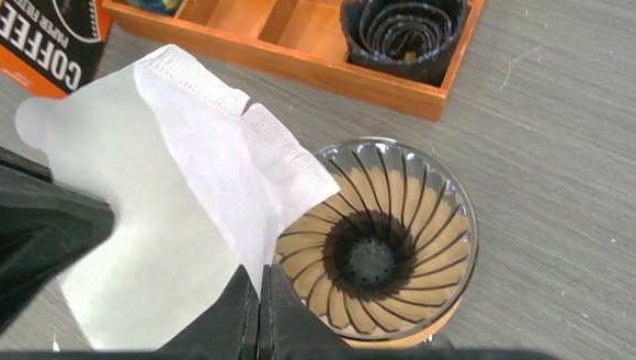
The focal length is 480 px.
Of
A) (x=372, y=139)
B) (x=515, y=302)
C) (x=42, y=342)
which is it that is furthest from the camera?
(x=42, y=342)

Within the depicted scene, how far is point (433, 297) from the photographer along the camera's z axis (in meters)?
0.248

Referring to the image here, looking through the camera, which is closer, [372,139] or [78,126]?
[78,126]

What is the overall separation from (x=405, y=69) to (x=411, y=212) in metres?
0.147

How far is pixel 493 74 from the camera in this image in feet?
1.476

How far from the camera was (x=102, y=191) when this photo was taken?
0.483ft

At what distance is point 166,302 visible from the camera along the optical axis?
163 mm

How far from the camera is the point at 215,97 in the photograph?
0.139 m

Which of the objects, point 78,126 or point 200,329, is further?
point 78,126

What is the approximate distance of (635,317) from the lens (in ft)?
1.224

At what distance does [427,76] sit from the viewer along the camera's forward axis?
1.294 feet

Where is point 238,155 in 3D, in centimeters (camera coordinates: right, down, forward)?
(-2.4, -0.7, 14.3)

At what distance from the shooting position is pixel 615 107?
0.428 meters

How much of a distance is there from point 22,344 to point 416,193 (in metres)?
0.394

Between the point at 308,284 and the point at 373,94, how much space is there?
8.06 inches

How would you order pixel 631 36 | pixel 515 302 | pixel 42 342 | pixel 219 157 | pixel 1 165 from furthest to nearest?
pixel 631 36, pixel 42 342, pixel 515 302, pixel 219 157, pixel 1 165

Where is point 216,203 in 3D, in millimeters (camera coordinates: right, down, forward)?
(-29, 7, 132)

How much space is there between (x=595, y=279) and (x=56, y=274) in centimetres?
38.8

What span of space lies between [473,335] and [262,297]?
317 millimetres

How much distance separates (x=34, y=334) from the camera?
16.40 inches

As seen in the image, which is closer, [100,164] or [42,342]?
[100,164]

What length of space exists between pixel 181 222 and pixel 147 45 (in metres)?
0.410

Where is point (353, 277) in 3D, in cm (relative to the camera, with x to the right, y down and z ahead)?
(2.2, 6.3, 30.7)
